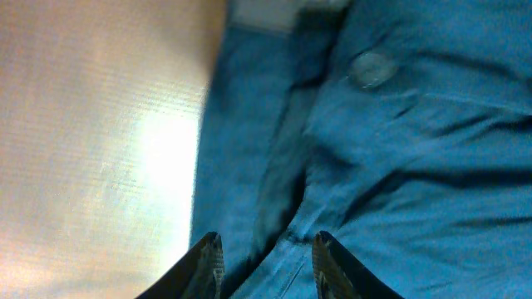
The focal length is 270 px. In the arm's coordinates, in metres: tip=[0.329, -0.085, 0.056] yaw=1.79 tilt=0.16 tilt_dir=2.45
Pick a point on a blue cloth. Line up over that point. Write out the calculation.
Blue cloth: pixel (399, 166)
Spot straight below the gripper: (252, 169)
Offset right in the image: about 0.084 m
Offset up in the image: about 0.003 m
Image right, in the arm's axes = (cos(yaw), sin(yaw)) = (cos(1.79), sin(1.79)) = (-0.217, 0.976)
Image up, in the arm's axes = (-sin(yaw), cos(yaw)) = (-0.976, -0.217)
Move = offset right * image right + offset up * image up = 0.084 * (-0.217, 0.976) + 0.003 * (-0.976, -0.217) = (-0.021, 0.081) m
Target = tip + move = (0.329, -0.085) + (-0.021, 0.081) = (0.308, -0.004) m
Distance to move = sqrt((-0.021)^2 + 0.081^2) = 0.084 m
Already lined up (within 0.02 m)? 0.084 >= 0.02, so no
